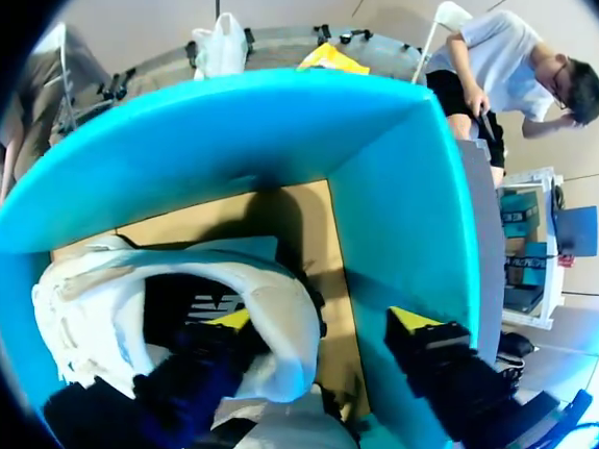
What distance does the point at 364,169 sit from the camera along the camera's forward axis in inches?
5.11

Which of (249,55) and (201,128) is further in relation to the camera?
(249,55)

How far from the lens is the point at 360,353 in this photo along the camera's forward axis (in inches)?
7.58

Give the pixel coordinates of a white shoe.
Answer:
[111,287]

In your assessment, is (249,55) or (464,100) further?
(249,55)

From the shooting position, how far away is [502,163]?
0.625 metres

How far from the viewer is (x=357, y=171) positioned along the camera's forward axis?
13.8 centimetres

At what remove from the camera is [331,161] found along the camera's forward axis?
143 millimetres

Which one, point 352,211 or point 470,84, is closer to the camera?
point 352,211

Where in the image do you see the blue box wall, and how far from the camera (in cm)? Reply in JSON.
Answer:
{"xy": [404, 202], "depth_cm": 9.8}

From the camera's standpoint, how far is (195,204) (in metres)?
0.170

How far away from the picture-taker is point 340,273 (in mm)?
196

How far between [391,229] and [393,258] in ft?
0.058

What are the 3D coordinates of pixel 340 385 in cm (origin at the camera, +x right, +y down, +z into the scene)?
(3.9, 17.7, 19.0)

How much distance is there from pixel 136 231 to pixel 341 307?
20.5 cm

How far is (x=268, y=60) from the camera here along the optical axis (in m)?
1.012

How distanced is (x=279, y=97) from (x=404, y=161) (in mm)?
64

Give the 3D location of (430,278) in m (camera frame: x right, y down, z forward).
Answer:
(0.061, 0.026, 0.088)

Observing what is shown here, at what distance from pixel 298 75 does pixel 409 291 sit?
0.114 meters
